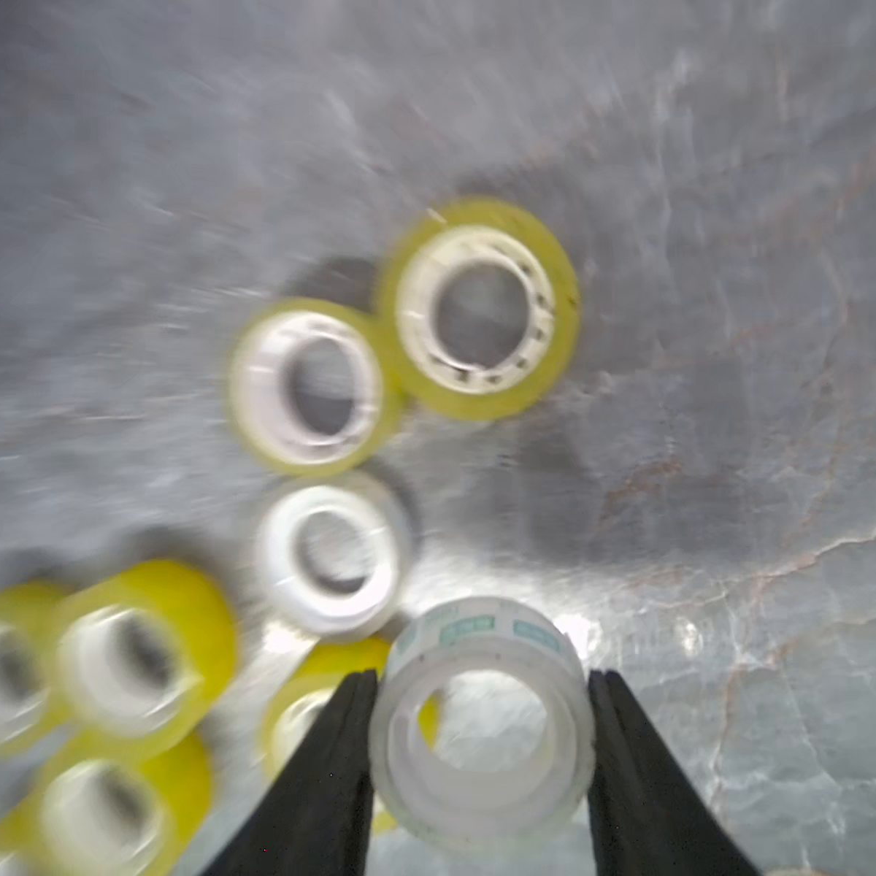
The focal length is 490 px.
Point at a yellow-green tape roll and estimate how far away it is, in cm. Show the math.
Location: (479, 232)
Edge pixels: (390, 337), (575, 279)
Span in the image = √((575 − 390)² + (337 − 279)²) = 194 px
Physical span ≈ 4.8 cm
Distance = focal length × physical span ÷ span in the image = 490 × 4.8 ÷ 194 = 12.1 cm
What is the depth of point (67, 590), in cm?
16.3
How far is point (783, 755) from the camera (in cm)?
14.3
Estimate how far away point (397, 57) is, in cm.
13.3
